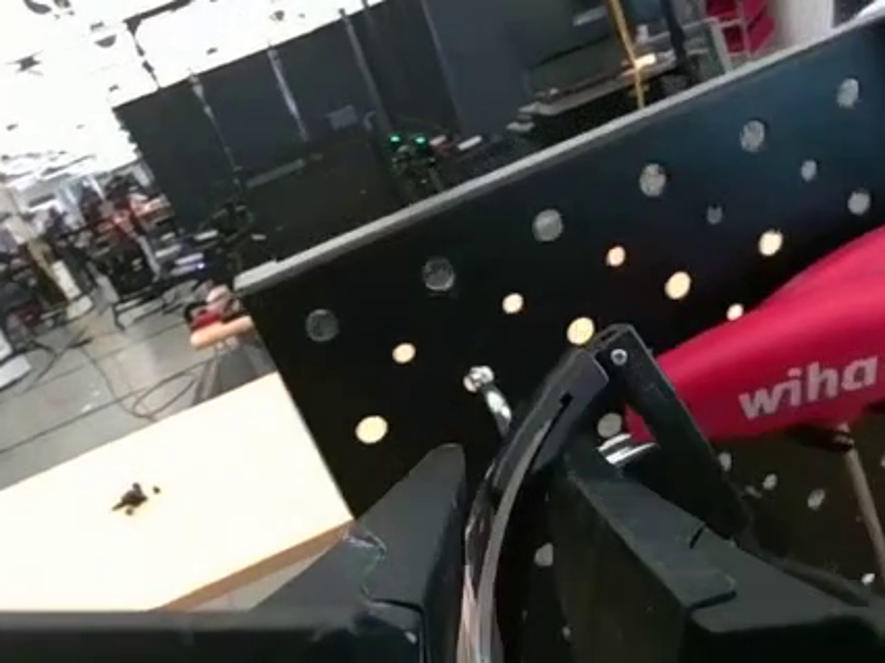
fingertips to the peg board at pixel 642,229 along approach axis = 5.9 centimeters
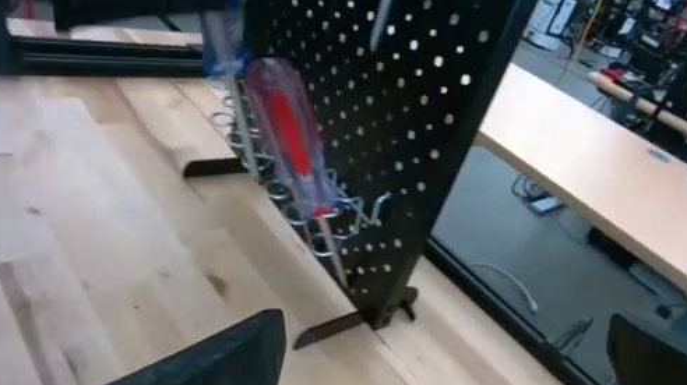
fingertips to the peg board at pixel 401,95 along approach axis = 22.7 centimeters
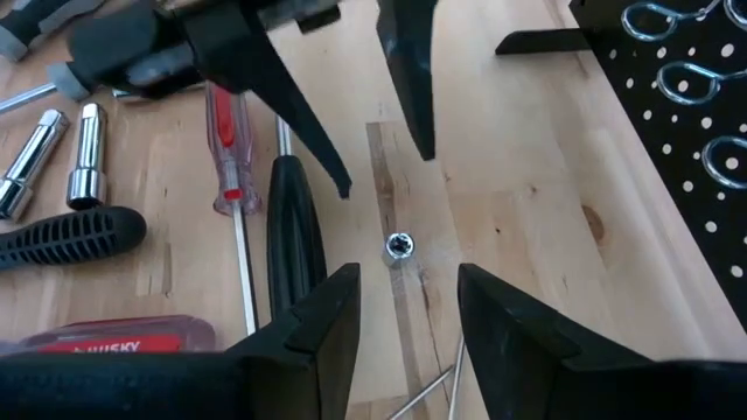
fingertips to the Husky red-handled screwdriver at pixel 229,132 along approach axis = 11.8 centimeters
